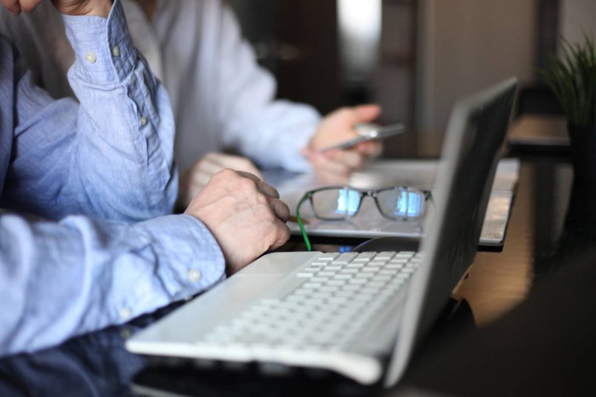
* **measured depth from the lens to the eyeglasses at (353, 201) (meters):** 1.176
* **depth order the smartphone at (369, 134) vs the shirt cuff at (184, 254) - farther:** smartphone
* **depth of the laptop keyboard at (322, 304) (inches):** 32.0
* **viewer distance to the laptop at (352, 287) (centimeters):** 84.8
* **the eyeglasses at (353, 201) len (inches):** 5.8
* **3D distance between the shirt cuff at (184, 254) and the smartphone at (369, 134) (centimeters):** 71.0
